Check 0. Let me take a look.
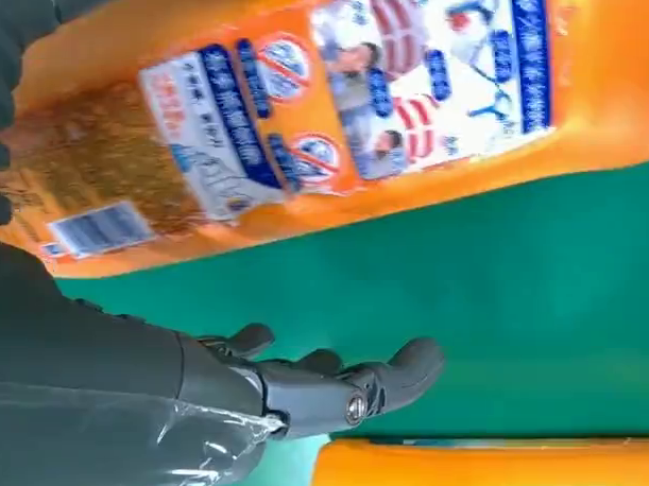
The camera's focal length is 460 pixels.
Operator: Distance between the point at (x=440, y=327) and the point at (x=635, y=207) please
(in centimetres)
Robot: Looks like 10.8 centimetres.
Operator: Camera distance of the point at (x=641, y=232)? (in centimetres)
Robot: Around 20.3 centimetres.
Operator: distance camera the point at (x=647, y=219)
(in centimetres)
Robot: It's about 19.8 centimetres away.
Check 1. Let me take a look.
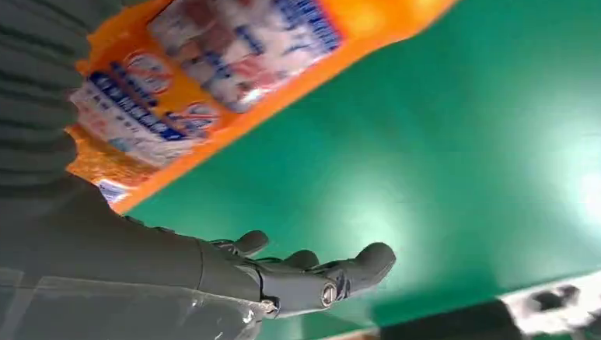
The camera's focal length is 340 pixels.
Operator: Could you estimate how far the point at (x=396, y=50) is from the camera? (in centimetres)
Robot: 19.5 centimetres, roughly.
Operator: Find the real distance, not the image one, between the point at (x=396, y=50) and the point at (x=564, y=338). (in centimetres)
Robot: ~225.5 centimetres
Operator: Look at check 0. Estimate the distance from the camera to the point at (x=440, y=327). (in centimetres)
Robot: 25.0 centimetres, roughly.
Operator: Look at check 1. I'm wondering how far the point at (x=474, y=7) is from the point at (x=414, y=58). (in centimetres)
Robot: Close to 3.9 centimetres.
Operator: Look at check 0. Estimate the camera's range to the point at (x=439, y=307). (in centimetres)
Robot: The camera is 24.3 centimetres from the point at (x=439, y=307).
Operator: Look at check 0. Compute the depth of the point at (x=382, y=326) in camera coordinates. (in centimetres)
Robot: Roughly 25.5 centimetres.
